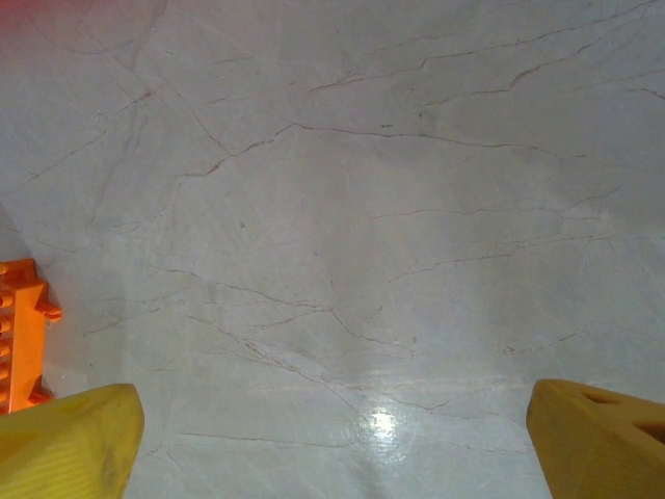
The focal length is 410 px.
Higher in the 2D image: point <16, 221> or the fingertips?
Point <16, 221>
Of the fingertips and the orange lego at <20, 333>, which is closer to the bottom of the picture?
The fingertips
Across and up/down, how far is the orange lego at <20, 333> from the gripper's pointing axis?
Left: 0.187 metres and down: 0.079 metres
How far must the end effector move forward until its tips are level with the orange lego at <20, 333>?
Roughly 0.127 metres
